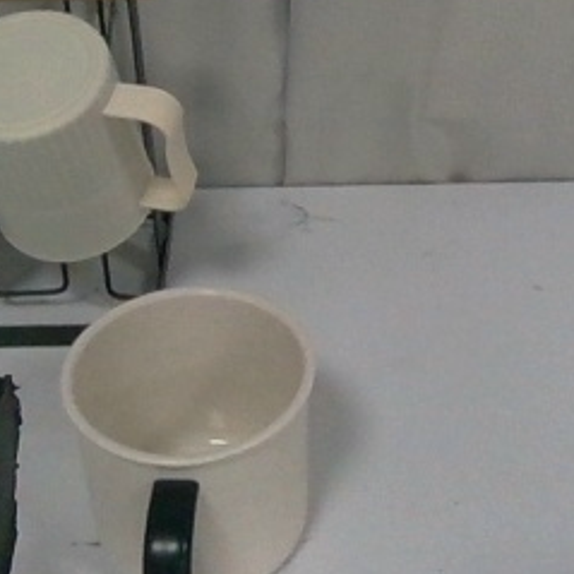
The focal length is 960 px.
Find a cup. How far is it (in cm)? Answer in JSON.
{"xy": [186, 385], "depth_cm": 42.3}
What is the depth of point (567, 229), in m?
0.58
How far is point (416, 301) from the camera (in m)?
0.52
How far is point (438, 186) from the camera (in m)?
0.63
